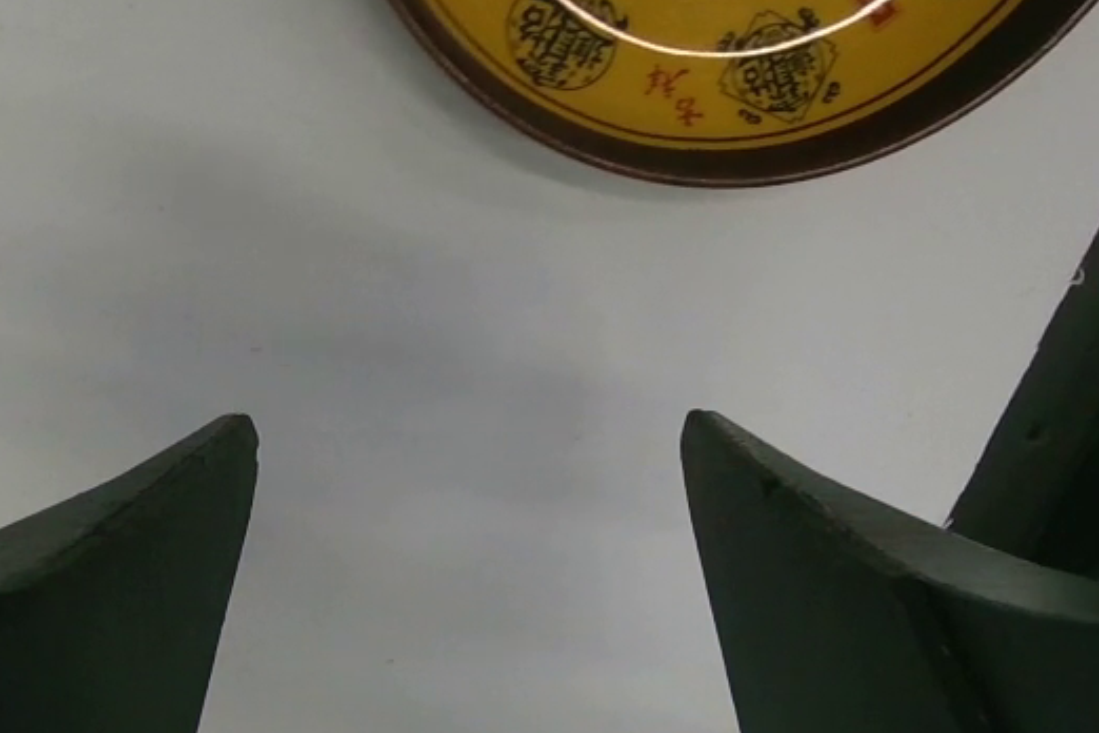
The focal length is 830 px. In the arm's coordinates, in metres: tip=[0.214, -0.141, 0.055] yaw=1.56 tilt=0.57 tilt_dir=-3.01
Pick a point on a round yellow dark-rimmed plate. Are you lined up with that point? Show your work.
Round yellow dark-rimmed plate: pixel (710, 5)
Going straight down, the gripper lands at: (495, 329)
Offset right in the picture ≈ 0.042 m
Offset up in the picture ≈ 0.068 m
Picture right, in the arm's axes = (cos(yaw), sin(yaw)) = (cos(1.56), sin(1.56)) = (0.011, 1.000)
Picture up, in the arm's axes = (-sin(yaw), cos(yaw)) = (-1.000, 0.011)
Move = offset right × picture right + offset up × picture up = 0.042 × (0.011, 1.000) + 0.068 × (-1.000, 0.011) = (-0.068, 0.043) m
Target = tip + move = (0.214, -0.141) + (-0.068, 0.043) = (0.146, -0.098) m
Length of the move = √((-0.068)² + 0.043²) = 0.080 m
Lined up (within 0.02 m)? 0.080 ≥ 0.02, so no
